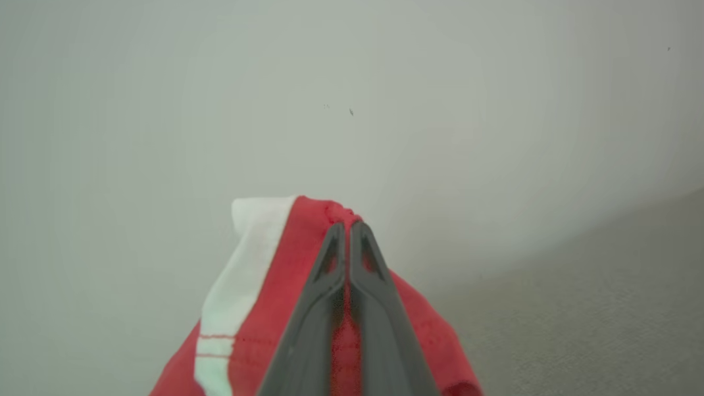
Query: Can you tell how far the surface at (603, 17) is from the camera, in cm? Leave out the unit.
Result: 51.7
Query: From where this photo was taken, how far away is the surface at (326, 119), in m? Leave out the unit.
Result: 0.445
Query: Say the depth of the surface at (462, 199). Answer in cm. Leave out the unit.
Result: 52.3
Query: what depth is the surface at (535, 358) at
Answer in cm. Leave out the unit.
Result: 30.4
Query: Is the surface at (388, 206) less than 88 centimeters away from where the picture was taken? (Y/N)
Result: Y.
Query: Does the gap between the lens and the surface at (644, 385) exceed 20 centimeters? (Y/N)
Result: Y.
